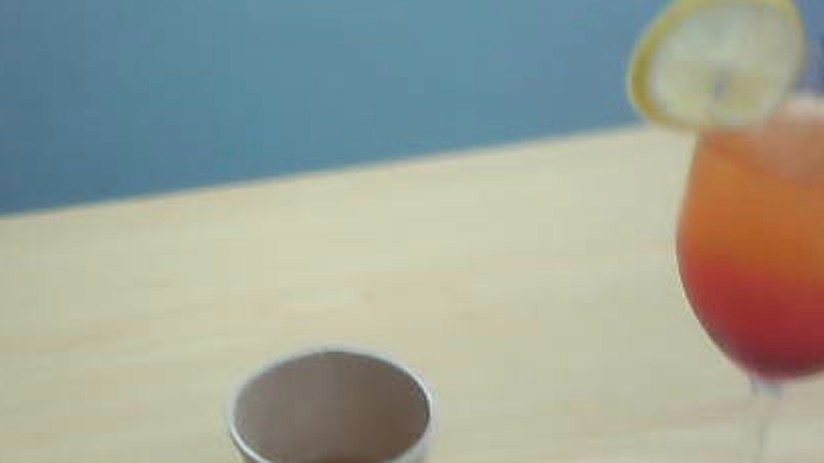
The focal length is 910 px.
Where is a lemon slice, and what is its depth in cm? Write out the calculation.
Location: (717, 61)
Edge pixels: (633, 51), (802, 51)
Span in the image = 802 − 633 = 169 px
True span ≈ 5.3 cm
Depth = focal length × true span ÷ span in the image = 910 × 5.3 ÷ 169 = 28.5 cm
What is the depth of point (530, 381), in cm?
49.0
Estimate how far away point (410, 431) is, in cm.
34.4
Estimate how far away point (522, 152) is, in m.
0.755
